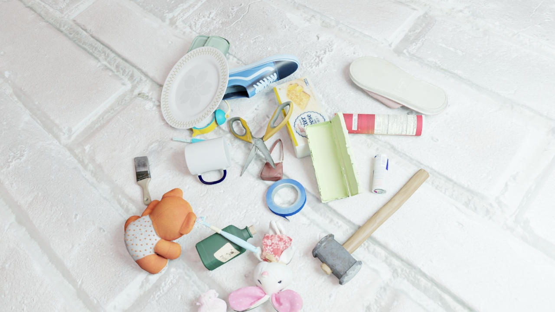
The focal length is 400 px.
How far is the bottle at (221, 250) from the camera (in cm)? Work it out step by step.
Edge pixels: (200, 259), (254, 228)
Physical span across the line of sight ≈ 13.7 cm
Apparent span = √((254 − 200)² + (259 − 228)²) = 62 px
Distance from the camera = focal length × physical span / apparent span = 400 × 13.7 / 62 = 88.4 cm
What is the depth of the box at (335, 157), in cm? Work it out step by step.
Edge pixels: (325, 121), (342, 198)
Physical span across the line of sight ≈ 18.0 cm
Apparent span = √((342 − 325)² + (198 − 121)²) = 79 px
Distance from the camera = focal length × physical span / apparent span = 400 × 18.0 / 79 = 91.1 cm
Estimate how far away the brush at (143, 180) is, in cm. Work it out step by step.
Edge pixels: (141, 156), (146, 205)
Physical span across the line of sight ≈ 12.7 cm
Apparent span = √((146 − 141)² + (205 − 156)²) = 49 px
Distance from the camera = focal length × physical span / apparent span = 400 × 12.7 / 49 = 103.7 cm
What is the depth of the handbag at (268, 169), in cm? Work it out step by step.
Edge pixels: (277, 139), (274, 181)
Physical span across the line of sight ≈ 10.6 cm
Apparent span = √((277 − 274)² + (181 − 139)²) = 42 px
Distance from the camera = focal length × physical span / apparent span = 400 × 10.6 / 42 = 101.0 cm
